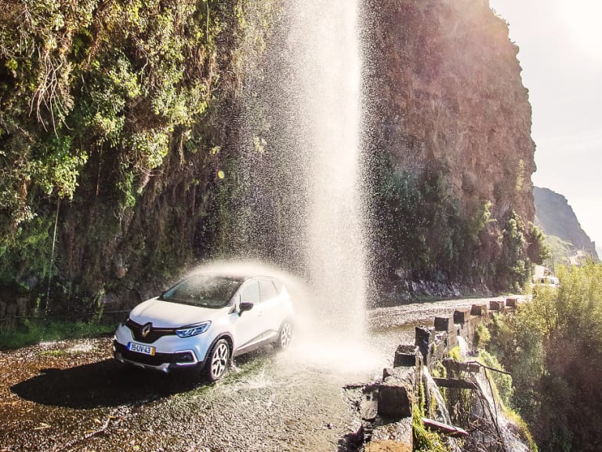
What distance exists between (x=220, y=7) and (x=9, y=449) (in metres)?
11.8

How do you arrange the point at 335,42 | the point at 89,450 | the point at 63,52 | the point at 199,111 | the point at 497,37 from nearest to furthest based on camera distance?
the point at 89,450, the point at 63,52, the point at 199,111, the point at 335,42, the point at 497,37

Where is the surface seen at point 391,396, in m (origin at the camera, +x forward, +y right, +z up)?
(4.51, 1.08, -2.02)

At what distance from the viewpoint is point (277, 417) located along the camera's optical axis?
5.25 meters

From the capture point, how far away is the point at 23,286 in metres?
8.41

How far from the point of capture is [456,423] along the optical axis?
28.6 ft

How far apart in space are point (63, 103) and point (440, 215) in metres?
26.4

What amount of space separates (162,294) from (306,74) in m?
17.3

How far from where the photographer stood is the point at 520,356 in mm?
15754

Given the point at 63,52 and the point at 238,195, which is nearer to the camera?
the point at 63,52

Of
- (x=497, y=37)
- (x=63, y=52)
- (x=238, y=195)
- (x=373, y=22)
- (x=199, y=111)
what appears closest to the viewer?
(x=63, y=52)

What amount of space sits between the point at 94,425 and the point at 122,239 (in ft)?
21.6

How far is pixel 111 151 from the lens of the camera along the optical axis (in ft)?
30.1

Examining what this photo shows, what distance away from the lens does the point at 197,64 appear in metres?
10.9

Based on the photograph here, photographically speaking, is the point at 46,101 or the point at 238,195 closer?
the point at 46,101

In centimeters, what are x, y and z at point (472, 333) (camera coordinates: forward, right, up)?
(1401, 637, -398)

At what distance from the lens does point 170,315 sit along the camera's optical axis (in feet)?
19.9

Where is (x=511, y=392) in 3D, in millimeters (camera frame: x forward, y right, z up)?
(14124, 7921, -6263)

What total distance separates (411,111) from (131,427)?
31.6m

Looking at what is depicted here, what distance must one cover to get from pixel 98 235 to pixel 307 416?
7.17 m

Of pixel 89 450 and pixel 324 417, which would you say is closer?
pixel 89 450

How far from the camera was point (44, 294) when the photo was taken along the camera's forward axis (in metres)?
8.88

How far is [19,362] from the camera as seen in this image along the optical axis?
6.69m
